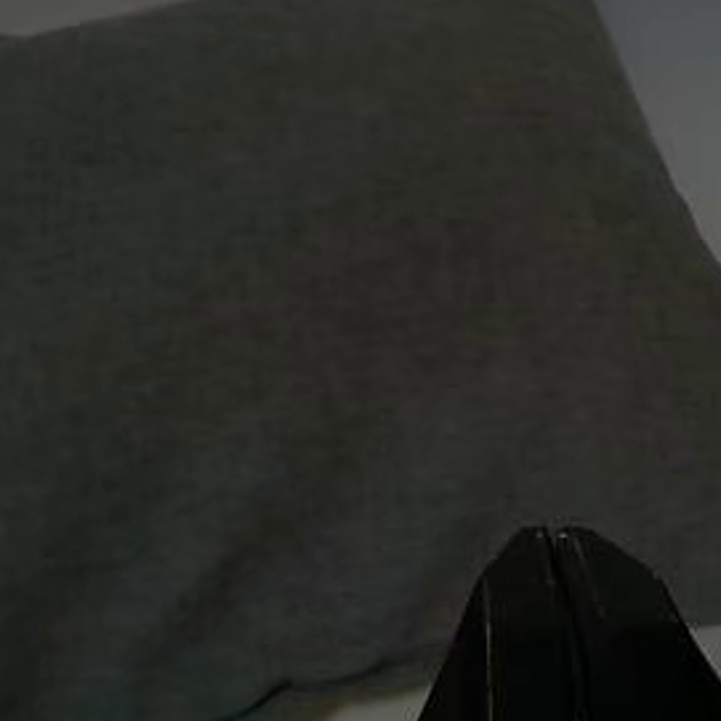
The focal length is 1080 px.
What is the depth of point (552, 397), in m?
0.284
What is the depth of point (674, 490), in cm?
28.9
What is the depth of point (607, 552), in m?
0.106
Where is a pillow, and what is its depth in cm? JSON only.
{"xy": [102, 389], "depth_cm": 26.4}
